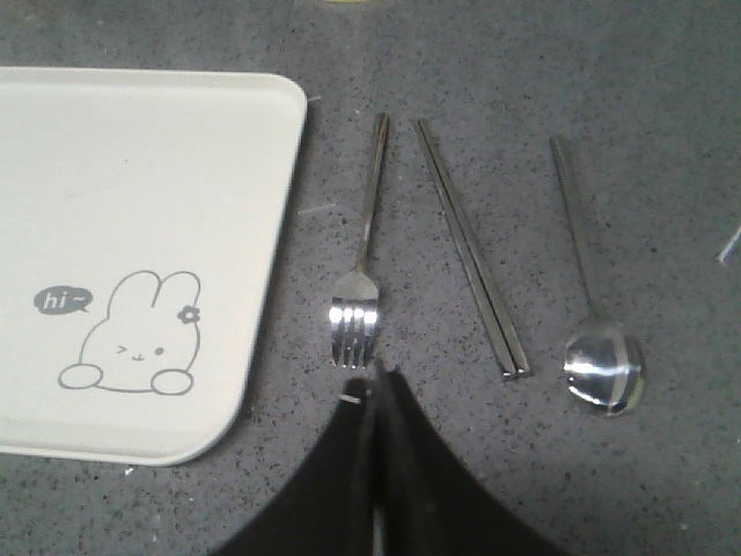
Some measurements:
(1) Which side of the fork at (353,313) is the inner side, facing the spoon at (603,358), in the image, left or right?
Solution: right
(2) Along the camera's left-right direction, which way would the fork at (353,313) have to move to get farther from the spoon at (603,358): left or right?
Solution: left
